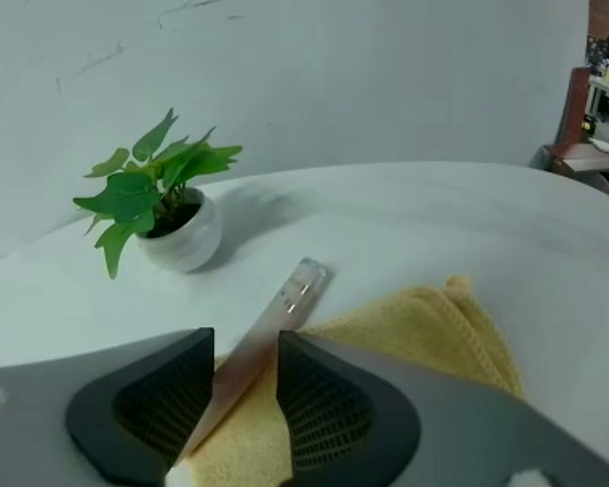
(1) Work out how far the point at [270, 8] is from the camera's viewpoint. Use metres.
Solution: Approximately 0.200m.
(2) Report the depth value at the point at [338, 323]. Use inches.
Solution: I'd estimate 4.8in.
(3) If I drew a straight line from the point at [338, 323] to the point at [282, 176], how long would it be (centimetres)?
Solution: Roughly 15.8cm.
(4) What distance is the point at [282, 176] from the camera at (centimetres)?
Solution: That's 23.3cm.
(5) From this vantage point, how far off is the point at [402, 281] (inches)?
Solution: I'd say 5.5in.
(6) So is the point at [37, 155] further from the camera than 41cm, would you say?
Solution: no
